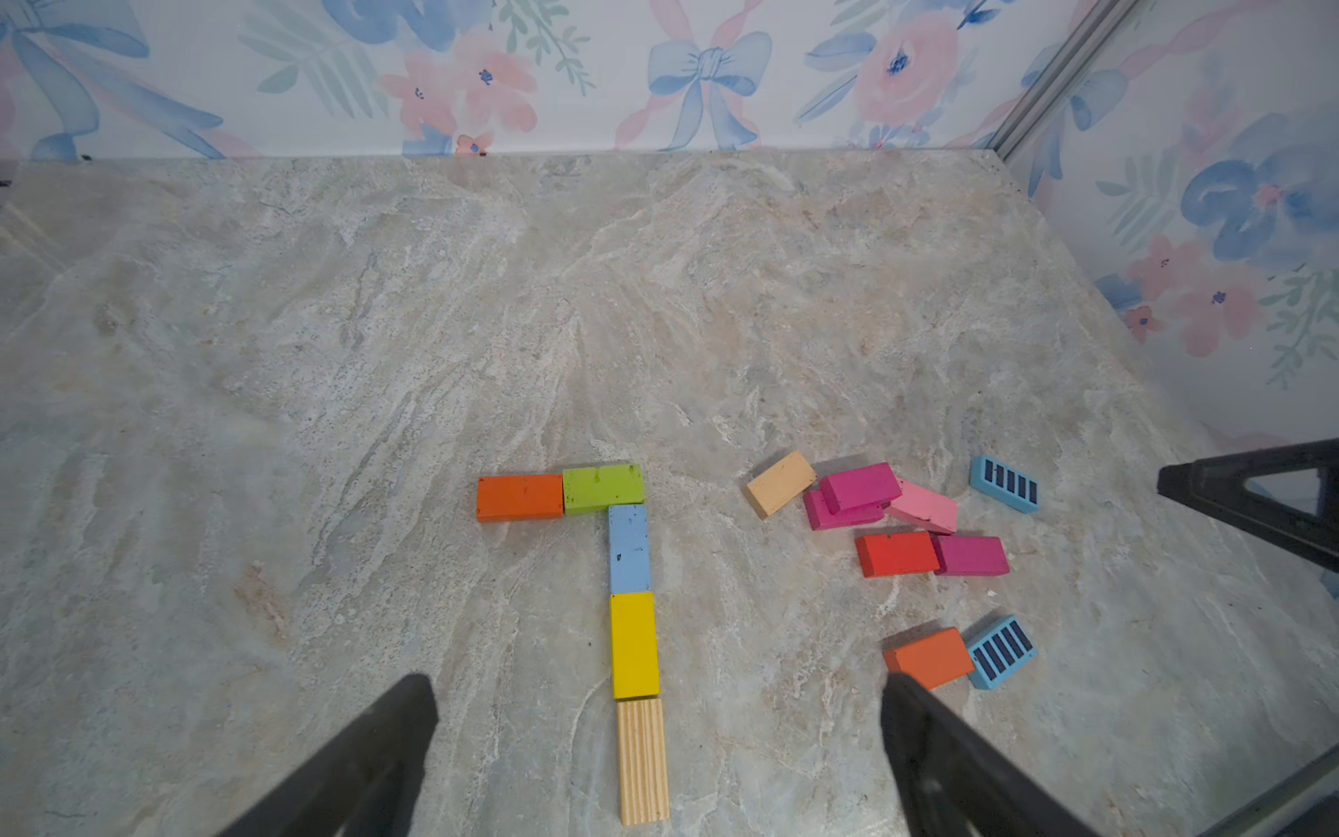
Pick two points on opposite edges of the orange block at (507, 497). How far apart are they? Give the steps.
Actual size ≈ 6.1 cm
Edges: (477, 499), (563, 496)
Size in pixels = sqrt((563 - 477)^2 + (499 - 496)^2) = 86 px
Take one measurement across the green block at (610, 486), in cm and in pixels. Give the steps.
Actual size ≈ 6.1 cm
Edges: (562, 492), (643, 483)
Size in pixels = sqrt((643 - 562)^2 + (492 - 483)^2) = 81 px
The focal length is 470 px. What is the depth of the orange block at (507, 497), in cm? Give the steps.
Depth = focal length * actual size / size in pixels = 470 * 6.1 / 86 = 33.3 cm
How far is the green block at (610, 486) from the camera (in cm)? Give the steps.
Depth = focal length * actual size / size in pixels = 470 * 6.1 / 81 = 35.4 cm
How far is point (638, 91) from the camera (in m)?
0.527
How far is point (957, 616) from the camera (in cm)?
38.3
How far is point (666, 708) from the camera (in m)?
0.316
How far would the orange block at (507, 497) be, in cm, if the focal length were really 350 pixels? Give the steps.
Depth = focal length * actual size / size in pixels = 350 * 6.1 / 86 = 24.8 cm
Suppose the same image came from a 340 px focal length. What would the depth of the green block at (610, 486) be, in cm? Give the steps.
Depth = focal length * actual size / size in pixels = 340 * 6.1 / 81 = 25.6 cm
